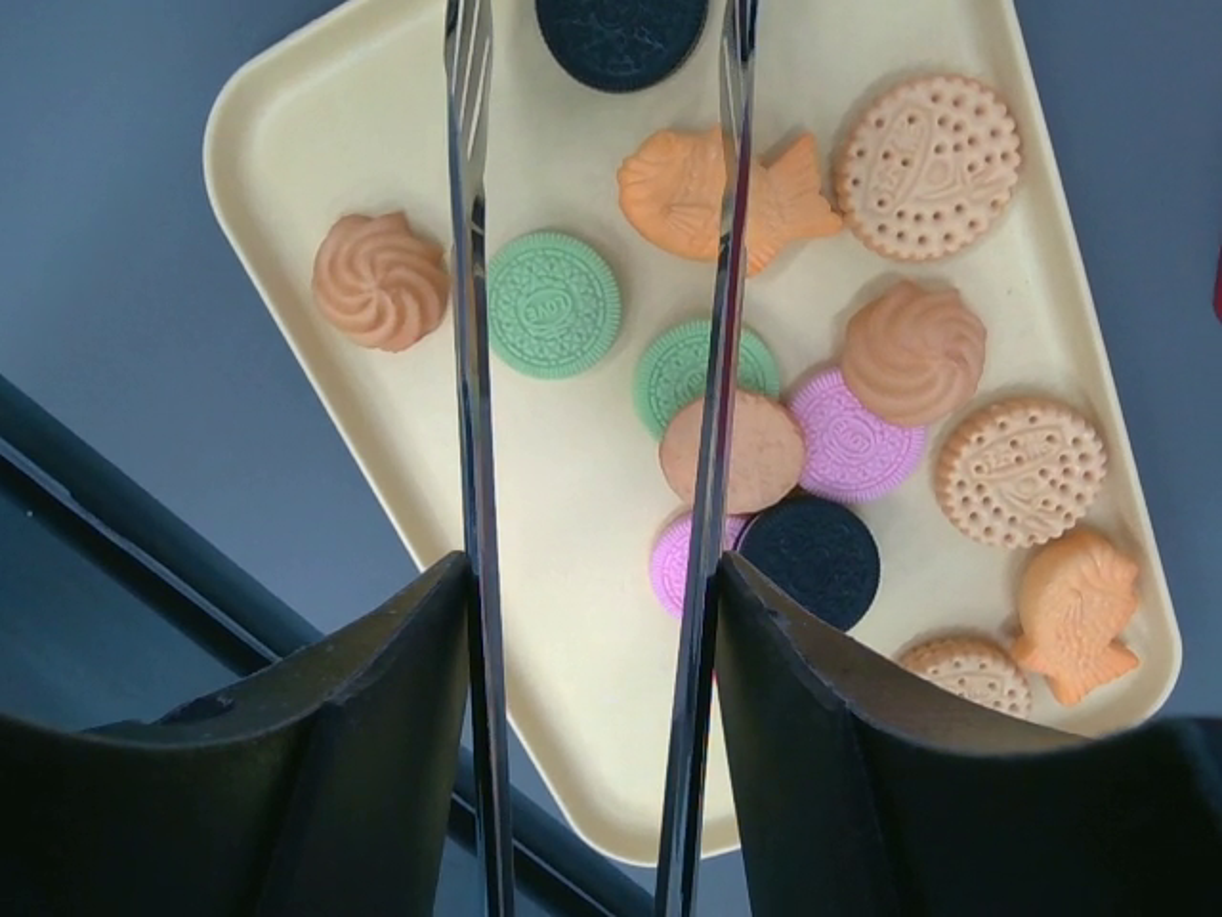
Q1. How wide does the orange swirl cookie located at 913,344 measure (mm)? Just the number.
A1. 39

Q2. what is distance of the tray to the camera
Use mm. Just the number.
A2. 219

Q3. If you stretched a string from the black cookie located at 617,46 straight to the tray located at 329,125, how long would it be (mm)? Just the number.
A3. 89

